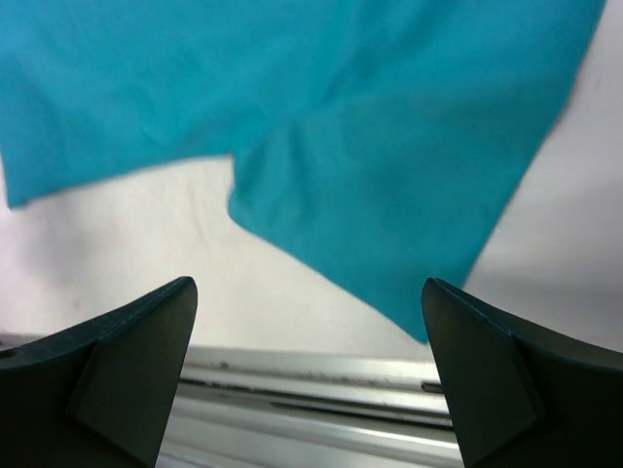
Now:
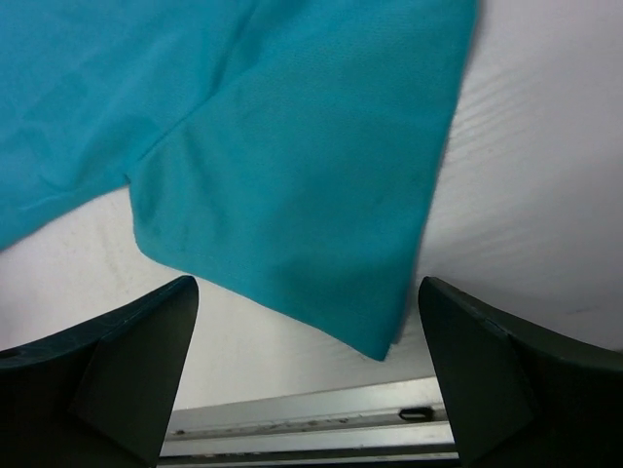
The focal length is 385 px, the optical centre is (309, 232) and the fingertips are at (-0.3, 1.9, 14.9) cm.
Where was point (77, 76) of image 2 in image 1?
[193, 52]
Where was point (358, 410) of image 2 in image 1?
[386, 376]
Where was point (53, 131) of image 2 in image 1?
[161, 95]
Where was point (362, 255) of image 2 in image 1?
[426, 259]
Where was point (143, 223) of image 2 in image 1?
[239, 195]
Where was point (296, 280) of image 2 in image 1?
[364, 266]
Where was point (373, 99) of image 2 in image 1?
[461, 143]
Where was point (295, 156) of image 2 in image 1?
[385, 171]
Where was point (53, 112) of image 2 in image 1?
[163, 78]
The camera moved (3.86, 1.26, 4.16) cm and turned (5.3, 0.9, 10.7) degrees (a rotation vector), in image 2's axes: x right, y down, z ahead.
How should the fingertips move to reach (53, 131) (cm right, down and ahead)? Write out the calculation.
Match in image 1: (161, 95)
Lens distortion: small
Without the rotation = (161, 95) rotated by (-5.3, -0.9, -10.7) degrees = (139, 162)
Disparity in x = 139 − 53 = 86 px
Pixels from centre = 139 − 309 = -170 px
Depth = (focal length × move right − pixels from centre × move ahead) ÷ disparity = (385 × 3.86 − (-170) × 4.16) ÷ 86 = (1486.1 − (-707.2)) ÷ 86 = 2193.3 ÷ 86 = 25.5 cm
Right of the camera ≈ -17.2 cm
Down from the camera ≈ -6.9 cm
Offset = (right, down, depth) − fingertips = (-17.2, -6.9, 25.5) − (-0.3, 1.9, 14.9) = (-16.9, -8.8, 10.6) cm
Between the fingers? no
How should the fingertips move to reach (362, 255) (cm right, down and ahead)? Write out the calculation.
Match in image 1: (426, 259)
Lens distortion: small
Without the rotation = (426, 259) rotated by (-5.3, -0.9, -10.7) degrees = (427, 273)
Disparity in x = 427 − 362 = 65 px
Pixels from centre = 427 − 309 = 118 px
Depth = (focal length × move right − pixels from centre × move ahead) ÷ disparity = (385 × 3.86 − 118 × 4.16) ÷ 65 = (1486.1 − 490.88) ÷ 65 = 995.22 ÷ 65 = 15.3 cm
Right of the camera = (x − centre x) × depth ÷ focal length = (362 − 309) × 15.3 ÷ 385 = 2.1 cm
Down from the camera = (y − centre y) × depth ÷ focal length = (255 − 232) × 15.3 ÷ 385 = 0.9 cm
Offset = (right, down, depth) − fingertips = (2.1, 0.9, 15.3) − (-0.3, 1.9, 14.9) = (2.4, -1.0, 0.4) cm
Between the fingers? maybe
